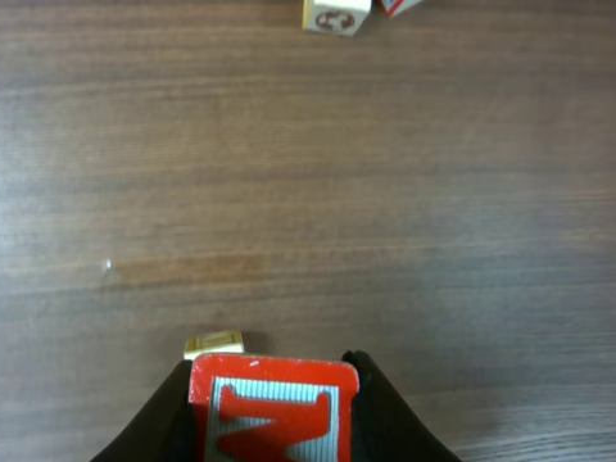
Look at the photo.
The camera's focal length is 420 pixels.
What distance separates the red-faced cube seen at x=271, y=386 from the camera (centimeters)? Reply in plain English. About 7.8 cm from the camera.
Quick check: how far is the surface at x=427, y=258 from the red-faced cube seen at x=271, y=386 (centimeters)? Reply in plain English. Roughly 19.8 cm.
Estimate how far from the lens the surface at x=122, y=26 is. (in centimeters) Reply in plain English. It's 22.1 cm away.
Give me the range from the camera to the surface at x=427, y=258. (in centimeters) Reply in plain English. That's 25.9 cm.
